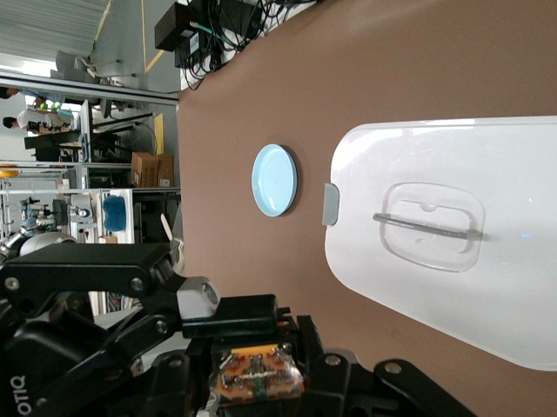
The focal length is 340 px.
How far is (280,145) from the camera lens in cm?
86.5

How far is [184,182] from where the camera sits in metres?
1.41

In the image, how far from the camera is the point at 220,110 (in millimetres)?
1123

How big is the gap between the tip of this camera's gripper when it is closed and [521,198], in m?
0.29

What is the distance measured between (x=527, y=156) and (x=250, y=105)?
2.557ft

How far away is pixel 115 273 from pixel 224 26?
1.09 metres

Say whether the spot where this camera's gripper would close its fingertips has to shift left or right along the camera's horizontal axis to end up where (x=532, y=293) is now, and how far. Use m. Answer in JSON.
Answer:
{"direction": "right", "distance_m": 0.248}

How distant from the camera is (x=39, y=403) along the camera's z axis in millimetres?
133

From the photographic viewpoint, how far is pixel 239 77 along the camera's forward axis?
1012 mm

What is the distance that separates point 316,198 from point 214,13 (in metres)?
0.74

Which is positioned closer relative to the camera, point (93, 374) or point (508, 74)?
point (93, 374)

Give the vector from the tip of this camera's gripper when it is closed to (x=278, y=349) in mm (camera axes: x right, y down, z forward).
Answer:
(10, -8, -39)

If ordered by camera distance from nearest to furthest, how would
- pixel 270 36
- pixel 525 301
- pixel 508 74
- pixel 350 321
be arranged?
pixel 525 301 < pixel 508 74 < pixel 350 321 < pixel 270 36

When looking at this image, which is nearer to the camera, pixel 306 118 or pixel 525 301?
pixel 525 301

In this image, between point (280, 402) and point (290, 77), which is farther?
point (290, 77)

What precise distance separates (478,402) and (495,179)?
377 mm

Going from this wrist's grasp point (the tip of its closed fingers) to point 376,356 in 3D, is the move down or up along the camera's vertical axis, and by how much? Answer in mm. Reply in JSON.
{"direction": "down", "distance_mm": 228}

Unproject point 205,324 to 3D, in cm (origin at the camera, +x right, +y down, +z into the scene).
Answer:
(-2.9, 4.4, 12.8)

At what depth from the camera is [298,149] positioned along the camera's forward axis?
813 mm

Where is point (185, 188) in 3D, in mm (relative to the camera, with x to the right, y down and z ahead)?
(-396, -88, 1408)

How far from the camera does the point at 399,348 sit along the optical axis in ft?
2.01

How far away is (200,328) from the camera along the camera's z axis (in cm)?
12.9

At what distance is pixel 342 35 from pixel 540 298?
23.10 inches

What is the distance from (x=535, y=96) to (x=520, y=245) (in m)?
0.23

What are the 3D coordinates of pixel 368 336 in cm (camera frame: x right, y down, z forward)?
(17.5, 25.3, 66.9)

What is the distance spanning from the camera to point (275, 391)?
4.92 inches

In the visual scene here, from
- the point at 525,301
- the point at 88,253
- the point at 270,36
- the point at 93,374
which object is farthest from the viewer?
the point at 270,36
